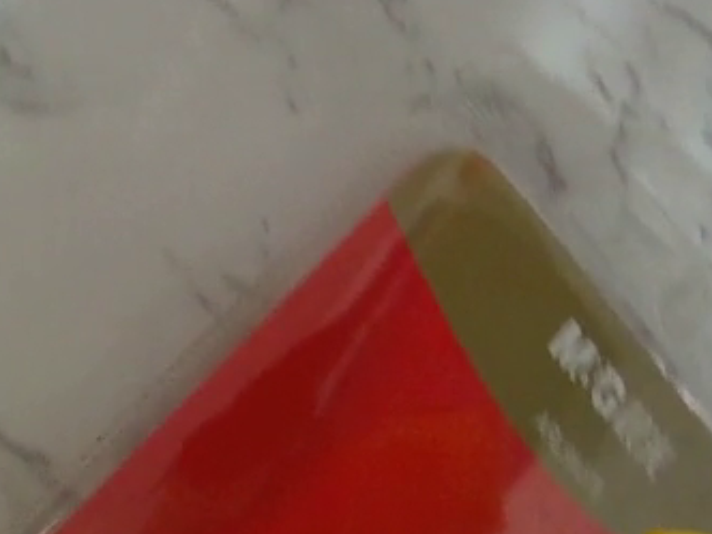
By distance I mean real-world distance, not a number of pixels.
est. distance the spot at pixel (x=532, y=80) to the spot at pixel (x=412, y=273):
3.0 cm
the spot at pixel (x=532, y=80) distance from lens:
11.1 cm
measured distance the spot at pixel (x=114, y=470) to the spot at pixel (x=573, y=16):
8.1 cm
